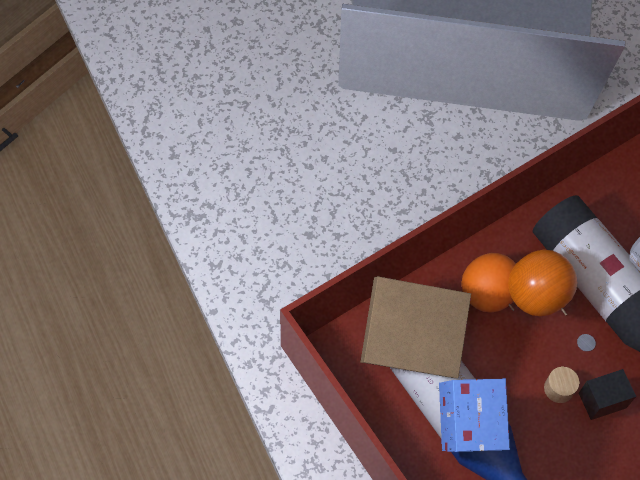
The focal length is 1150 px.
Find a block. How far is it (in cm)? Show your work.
Location: (607, 394)
Edge pixels: (583, 402), (631, 386)
Span in pixels = √((631 − 583)² + (402 − 386)²) = 51 px
True span ≈ 6.3 cm
Distance from the camera = focal length × true span / span in pixels = 1150 × 6.3 / 51 = 142.1 cm
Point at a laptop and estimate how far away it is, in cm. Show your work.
Location: (478, 53)
Edge pixels: (340, 50), (616, 61)
Span in pixels = √((616 − 340)² + (61 − 50)²) = 276 px
True span ≈ 35.5 cm
Distance from the camera = focal length × true span / span in pixels = 1150 × 35.5 / 276 = 147.9 cm
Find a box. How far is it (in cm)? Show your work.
Location: (474, 415)
Edge pixels: (472, 380), (475, 450)
Span in pixels = √((475 − 472)² + (450 − 380)²) = 70 px
True span ≈ 7.6 cm
Distance from the camera = focal length × true span / span in pixels = 1150 × 7.6 / 70 = 124.9 cm
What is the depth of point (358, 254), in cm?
152.8
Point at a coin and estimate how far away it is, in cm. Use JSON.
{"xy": [586, 342], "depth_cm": 147.4}
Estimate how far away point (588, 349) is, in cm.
147.0
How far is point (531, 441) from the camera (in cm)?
141.7
